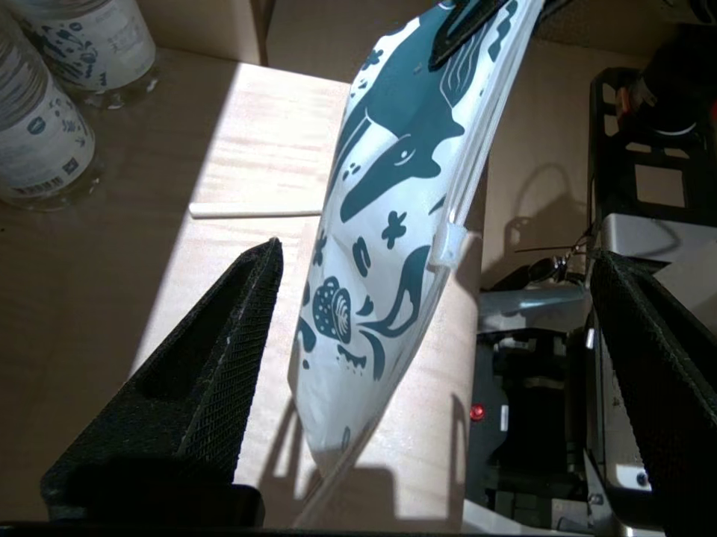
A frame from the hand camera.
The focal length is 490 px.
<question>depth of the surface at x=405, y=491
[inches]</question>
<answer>10.9</answer>
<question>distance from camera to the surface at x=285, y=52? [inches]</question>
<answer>55.7</answer>
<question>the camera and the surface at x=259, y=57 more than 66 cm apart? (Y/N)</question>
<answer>N</answer>
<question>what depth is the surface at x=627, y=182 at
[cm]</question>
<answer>53.4</answer>
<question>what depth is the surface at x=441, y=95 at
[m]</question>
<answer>0.157</answer>
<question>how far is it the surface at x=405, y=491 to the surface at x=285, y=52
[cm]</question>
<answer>138.0</answer>
